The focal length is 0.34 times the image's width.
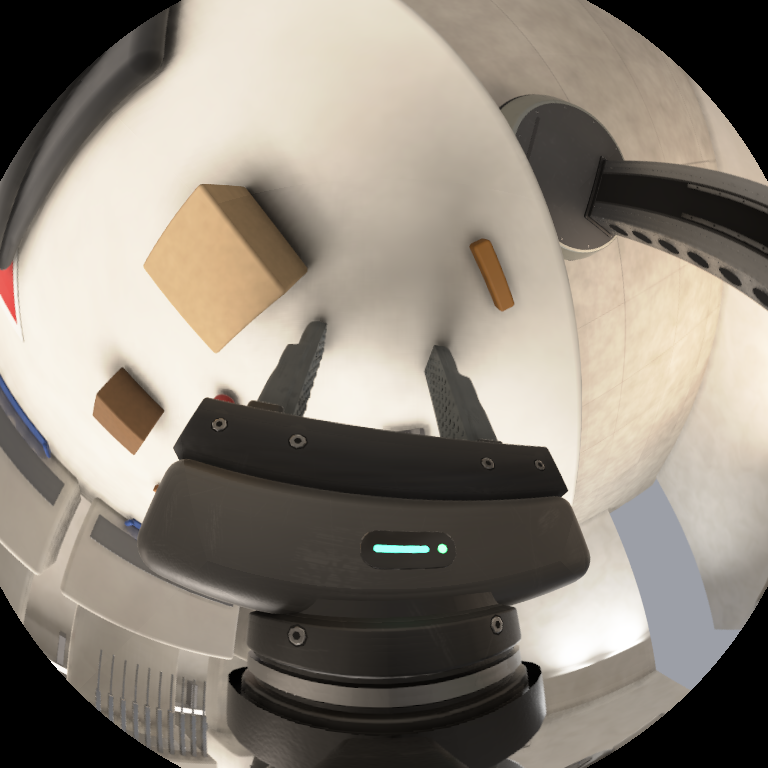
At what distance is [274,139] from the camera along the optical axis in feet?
0.255

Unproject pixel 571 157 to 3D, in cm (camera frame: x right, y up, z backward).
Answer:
(50.6, 61.1, -38.0)

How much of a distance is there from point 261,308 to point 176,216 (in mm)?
57

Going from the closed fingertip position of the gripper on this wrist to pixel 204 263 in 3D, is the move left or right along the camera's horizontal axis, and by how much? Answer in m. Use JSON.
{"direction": "left", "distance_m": 0.068}

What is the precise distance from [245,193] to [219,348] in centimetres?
7.6

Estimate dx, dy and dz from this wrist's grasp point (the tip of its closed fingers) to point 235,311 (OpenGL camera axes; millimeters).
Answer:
(-58, 9, 58)

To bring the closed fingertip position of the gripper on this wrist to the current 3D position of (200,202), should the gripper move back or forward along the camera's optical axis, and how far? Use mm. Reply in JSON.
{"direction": "back", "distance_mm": 87}

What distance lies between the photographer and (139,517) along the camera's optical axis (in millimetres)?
424

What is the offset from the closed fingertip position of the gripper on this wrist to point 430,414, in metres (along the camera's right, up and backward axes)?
(0.037, -0.043, -0.034)

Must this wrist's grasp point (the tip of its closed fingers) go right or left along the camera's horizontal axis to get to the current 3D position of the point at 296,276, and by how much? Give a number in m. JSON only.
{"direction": "left", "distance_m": 0.035}

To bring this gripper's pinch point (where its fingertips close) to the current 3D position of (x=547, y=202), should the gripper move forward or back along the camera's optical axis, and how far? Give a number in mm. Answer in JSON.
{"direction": "forward", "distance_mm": 326}

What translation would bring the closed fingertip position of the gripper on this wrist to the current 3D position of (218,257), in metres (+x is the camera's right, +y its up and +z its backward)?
(-0.060, 0.028, 0.073)

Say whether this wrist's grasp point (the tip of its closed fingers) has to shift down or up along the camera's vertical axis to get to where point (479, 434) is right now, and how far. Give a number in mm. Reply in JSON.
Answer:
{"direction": "down", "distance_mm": 40}

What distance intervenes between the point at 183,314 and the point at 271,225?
0.192 feet

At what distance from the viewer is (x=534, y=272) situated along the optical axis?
12.2 centimetres

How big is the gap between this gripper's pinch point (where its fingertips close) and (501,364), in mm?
82

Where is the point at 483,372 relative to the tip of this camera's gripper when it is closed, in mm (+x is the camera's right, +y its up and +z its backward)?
(69, -13, -12)

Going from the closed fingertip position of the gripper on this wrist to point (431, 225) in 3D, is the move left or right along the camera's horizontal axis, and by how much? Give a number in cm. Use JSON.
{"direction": "right", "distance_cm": 2.6}

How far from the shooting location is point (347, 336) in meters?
0.146

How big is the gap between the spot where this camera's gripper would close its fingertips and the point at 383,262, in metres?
0.050
